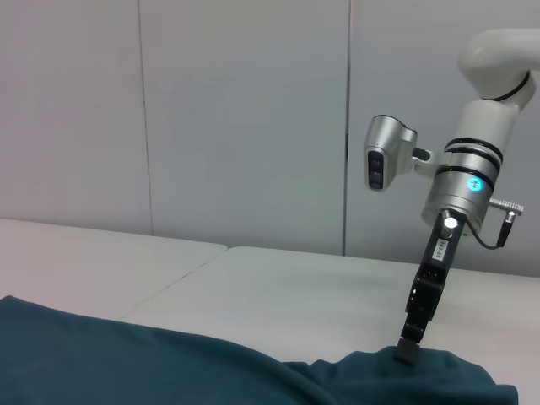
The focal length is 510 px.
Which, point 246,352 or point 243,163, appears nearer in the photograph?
point 246,352

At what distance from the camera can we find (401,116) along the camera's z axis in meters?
0.767

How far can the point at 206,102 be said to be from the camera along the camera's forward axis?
87.0cm

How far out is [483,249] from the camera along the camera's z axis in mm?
773

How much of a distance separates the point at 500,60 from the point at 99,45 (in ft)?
2.216

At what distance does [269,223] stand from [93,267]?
0.292m

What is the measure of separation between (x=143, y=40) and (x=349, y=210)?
455mm

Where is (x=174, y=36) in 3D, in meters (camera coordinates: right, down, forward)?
(-0.151, -0.283, 0.865)

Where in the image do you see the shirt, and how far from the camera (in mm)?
(168, 370), 476 mm

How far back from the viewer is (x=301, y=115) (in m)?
0.817

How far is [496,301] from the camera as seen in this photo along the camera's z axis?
647 millimetres

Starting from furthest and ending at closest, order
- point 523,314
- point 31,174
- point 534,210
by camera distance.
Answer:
point 31,174 → point 534,210 → point 523,314

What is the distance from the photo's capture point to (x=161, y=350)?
51.0 cm

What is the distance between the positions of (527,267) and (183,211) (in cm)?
56.6

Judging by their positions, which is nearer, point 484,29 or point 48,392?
point 48,392

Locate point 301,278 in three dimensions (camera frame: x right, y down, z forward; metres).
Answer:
(0.053, 0.104, 0.733)

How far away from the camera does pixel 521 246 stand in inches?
29.76

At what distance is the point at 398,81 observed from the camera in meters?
0.756
